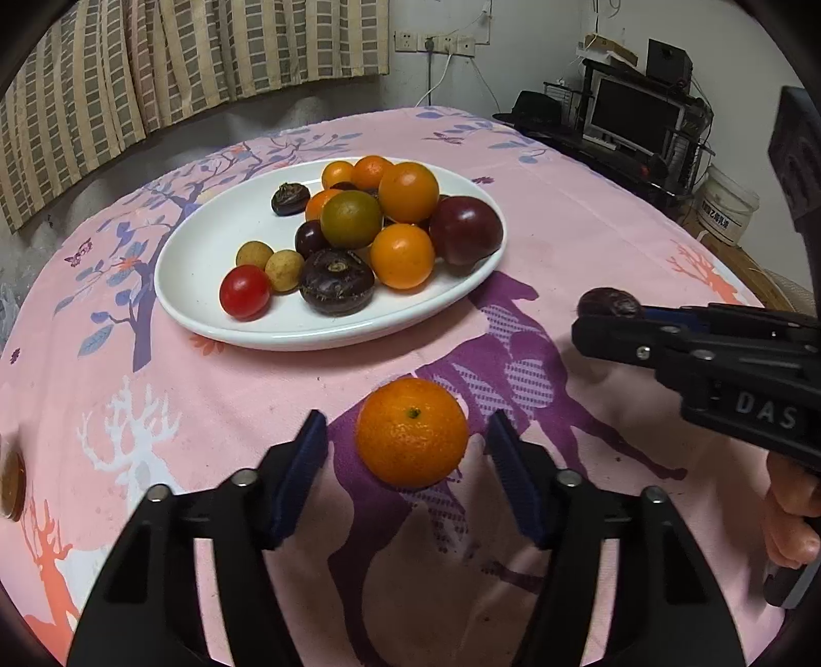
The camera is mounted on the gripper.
(1) Identify whichever of the white plate and the loose orange lies farther from the camera.
Solution: It would be the white plate.
(2) Quick check: width of the loose orange? Roughly is fine.
Solution: I'd say 43 mm.
(3) Could you tell me how far apart the white plate at (204, 256) and the loose orange at (411, 432) really are? Roughly is fine.
Solution: Roughly 217 mm.
